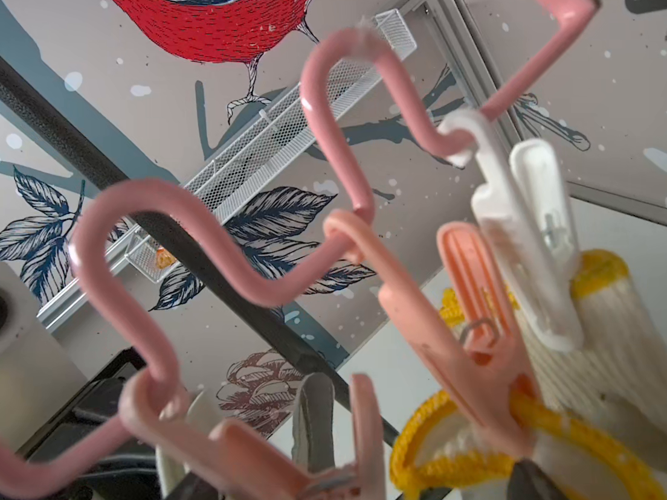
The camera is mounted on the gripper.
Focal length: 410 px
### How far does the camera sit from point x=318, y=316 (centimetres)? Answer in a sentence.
It's about 74.3 centimeters away.

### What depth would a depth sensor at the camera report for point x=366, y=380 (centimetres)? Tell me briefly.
9.9 centimeters or so.

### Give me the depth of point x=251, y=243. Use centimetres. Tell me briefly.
67.1 centimeters or so.

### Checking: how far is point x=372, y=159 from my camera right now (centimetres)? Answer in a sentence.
The depth is 67.8 centimeters.

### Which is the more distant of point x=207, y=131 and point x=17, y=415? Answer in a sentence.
My answer is point x=207, y=131.

